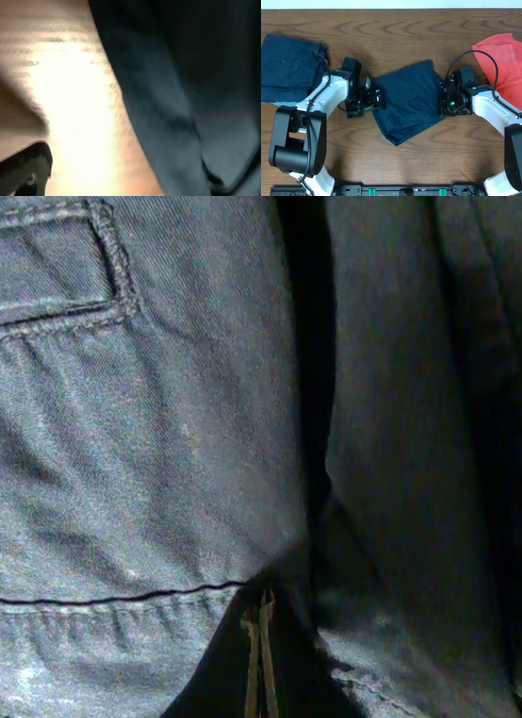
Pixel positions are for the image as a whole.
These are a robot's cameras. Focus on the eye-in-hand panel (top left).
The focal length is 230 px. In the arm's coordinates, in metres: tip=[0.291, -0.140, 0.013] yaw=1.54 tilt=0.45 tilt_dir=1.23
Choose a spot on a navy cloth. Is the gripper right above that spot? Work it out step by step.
Navy cloth: at (232, 48)
Where the gripper would land: (139, 115)
Error right in the image ≈ 0.048 m
Error up in the image ≈ 0.026 m
Image right, in the arm's axes = (cos(yaw), sin(yaw)) = (cos(1.54), sin(1.54)) = (0.031, 1.000)
Image up, in the arm's axes = (-sin(yaw), cos(yaw)) = (-1.000, 0.031)
Move = error right * image right + error up * image up = 0.048 * (0.031, 1.000) + 0.026 * (-1.000, 0.031) = (-0.025, 0.049) m
Target = tip + move = (0.291, -0.140) + (-0.025, 0.049) = (0.266, -0.091) m
Distance to move = sqrt((-0.025)^2 + 0.049^2) = 0.055 m
Lined up (within 0.02 m)? 0.055 >= 0.02, so no
